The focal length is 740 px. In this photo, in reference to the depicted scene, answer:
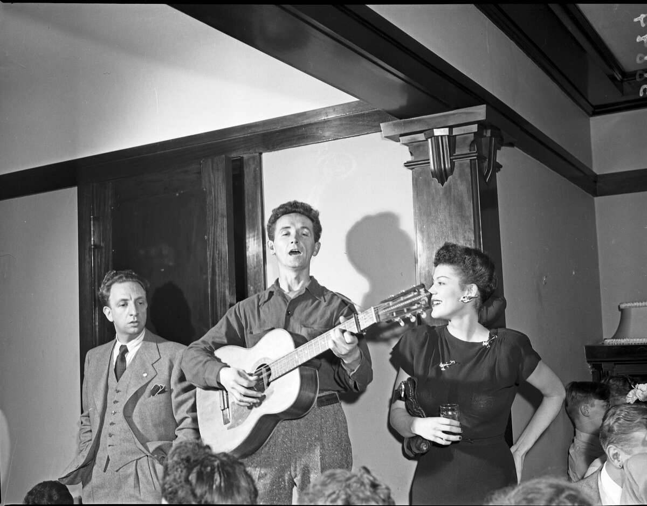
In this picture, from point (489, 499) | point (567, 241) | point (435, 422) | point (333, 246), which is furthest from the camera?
point (567, 241)

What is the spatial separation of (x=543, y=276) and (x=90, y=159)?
205 cm

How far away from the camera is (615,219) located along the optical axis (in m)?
3.75

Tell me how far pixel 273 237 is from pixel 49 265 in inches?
43.9

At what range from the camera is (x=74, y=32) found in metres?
3.32

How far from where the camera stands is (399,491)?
2682 mm

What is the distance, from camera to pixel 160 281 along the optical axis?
3.05m

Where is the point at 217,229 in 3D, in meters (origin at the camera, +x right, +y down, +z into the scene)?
(-0.43, -0.10, 3.01)

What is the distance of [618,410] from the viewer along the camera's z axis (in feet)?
7.75

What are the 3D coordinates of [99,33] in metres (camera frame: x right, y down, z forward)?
(-1.00, -0.98, 3.30)

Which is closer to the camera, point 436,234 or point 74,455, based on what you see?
point 436,234

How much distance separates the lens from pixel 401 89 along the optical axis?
236 centimetres

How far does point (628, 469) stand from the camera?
201 cm

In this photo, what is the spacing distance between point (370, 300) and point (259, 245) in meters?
0.52

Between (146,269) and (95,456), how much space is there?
0.79m

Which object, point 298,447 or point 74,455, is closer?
point 298,447

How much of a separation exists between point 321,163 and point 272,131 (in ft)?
0.89

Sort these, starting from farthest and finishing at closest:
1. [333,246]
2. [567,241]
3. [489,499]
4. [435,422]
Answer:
[567,241], [333,246], [435,422], [489,499]

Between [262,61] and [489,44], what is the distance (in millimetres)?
925

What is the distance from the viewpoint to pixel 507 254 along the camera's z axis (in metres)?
2.87

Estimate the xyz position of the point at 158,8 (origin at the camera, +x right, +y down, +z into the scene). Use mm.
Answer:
(-742, -1099, 3322)

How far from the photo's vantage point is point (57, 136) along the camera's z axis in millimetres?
3322

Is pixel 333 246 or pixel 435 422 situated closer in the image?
pixel 435 422
